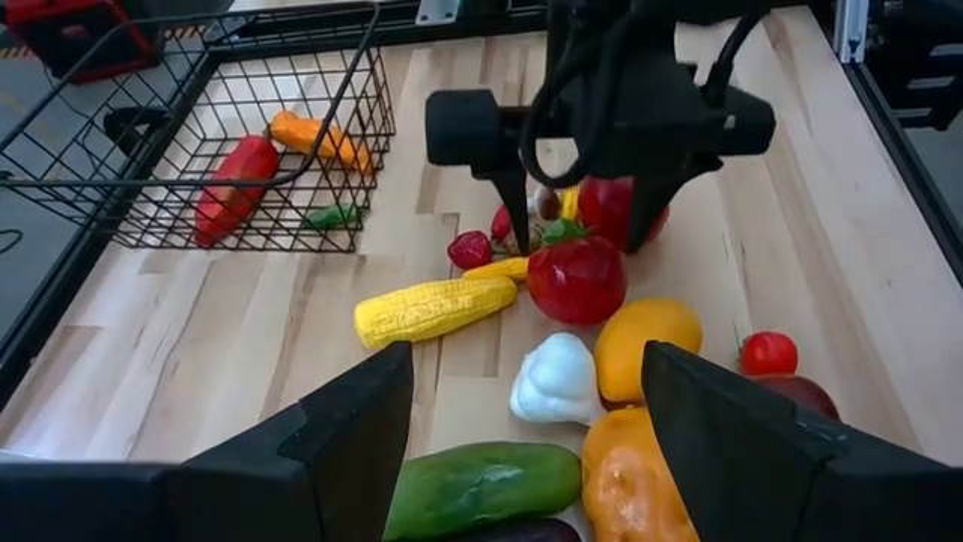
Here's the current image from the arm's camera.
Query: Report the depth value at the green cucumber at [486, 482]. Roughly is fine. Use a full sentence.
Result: The green cucumber at [486, 482] sits 28cm from the camera.
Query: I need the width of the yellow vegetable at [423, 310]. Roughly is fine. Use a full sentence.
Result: The span of the yellow vegetable at [423, 310] from edge to edge is 4cm.
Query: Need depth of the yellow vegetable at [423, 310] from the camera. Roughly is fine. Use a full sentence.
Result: Judging by eye, the yellow vegetable at [423, 310] is 35cm from the camera.
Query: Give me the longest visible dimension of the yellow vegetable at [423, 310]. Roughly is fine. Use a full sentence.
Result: In real life, the yellow vegetable at [423, 310] is about 12cm long.
